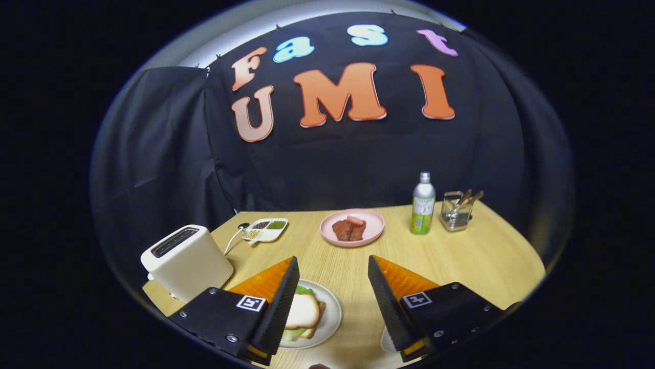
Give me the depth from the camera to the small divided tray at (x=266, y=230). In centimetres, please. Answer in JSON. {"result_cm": 57.0}
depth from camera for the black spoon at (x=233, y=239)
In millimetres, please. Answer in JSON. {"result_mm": 525}
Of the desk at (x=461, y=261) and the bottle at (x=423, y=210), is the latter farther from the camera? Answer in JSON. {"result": true}
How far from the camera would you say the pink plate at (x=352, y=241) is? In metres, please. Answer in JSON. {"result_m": 0.456}
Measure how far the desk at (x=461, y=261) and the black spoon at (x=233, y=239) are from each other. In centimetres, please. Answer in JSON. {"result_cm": 72.8}
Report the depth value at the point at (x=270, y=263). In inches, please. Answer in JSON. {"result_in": 16.2}
